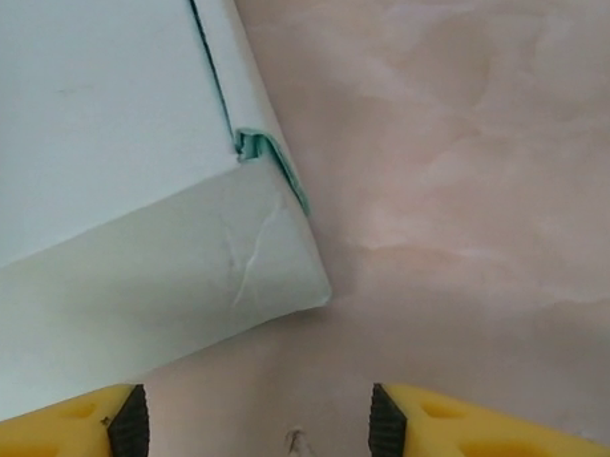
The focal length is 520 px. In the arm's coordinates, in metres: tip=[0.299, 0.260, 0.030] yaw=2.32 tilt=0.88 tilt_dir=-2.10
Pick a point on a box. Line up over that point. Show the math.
Box: pixel (97, 194)
Going straight down, the gripper lands at: (291, 411)
Gap right in the picture ~ -0.023 m
Gap up in the picture ~ 0.035 m
Picture right, in the arm's axes = (cos(yaw), sin(yaw)) = (cos(2.32), sin(2.32)) = (-0.681, 0.732)
Picture up, in the arm's axes = (-sin(yaw), cos(yaw)) = (-0.732, -0.681)
Move = gap right * picture right + gap up * picture up = -0.023 * (-0.681, 0.732) + 0.035 * (-0.732, -0.681) = (-0.010, -0.041) m
Goal = tip + move = (0.299, 0.260) + (-0.010, -0.041) = (0.289, 0.219) m
Length of the move = sqrt((-0.010)**2 + (-0.041)**2) = 0.042 m
Lined up before the move (within 0.02 m)? 0.042 >= 0.02, so no
